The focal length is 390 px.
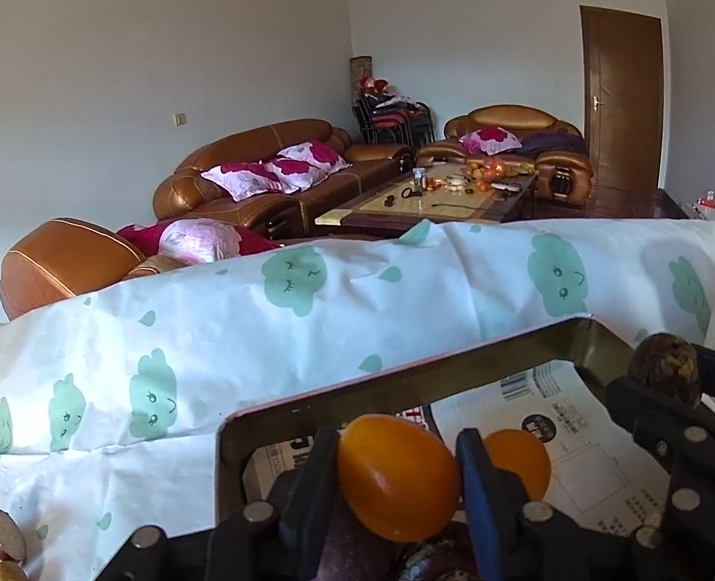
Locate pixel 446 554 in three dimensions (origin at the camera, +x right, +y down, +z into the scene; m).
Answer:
(0.026, 0.082, 0.097)

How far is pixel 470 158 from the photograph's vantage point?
3046 mm

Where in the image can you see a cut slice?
[2,538]

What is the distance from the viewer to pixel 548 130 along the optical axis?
3.124m

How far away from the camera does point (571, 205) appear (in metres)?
2.802

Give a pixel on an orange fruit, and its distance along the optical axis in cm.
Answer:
(396, 479), 8.5 cm

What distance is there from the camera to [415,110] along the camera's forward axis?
3.775 metres

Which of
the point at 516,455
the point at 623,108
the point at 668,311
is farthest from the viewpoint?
the point at 623,108

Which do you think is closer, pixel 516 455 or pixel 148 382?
pixel 516 455

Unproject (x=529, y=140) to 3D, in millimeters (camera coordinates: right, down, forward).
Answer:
(1495, -1412, 3040)

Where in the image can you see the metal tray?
[409,382]

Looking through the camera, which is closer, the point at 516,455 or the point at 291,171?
the point at 516,455

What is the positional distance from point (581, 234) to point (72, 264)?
1224 mm

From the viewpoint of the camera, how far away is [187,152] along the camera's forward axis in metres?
2.515

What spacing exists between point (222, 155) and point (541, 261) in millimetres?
2695

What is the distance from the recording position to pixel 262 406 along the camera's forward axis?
0.516 ft

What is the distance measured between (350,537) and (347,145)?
3772mm

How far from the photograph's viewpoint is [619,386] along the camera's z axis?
0.352 ft

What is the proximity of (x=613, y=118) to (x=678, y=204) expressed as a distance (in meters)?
1.147

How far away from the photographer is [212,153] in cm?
246.4
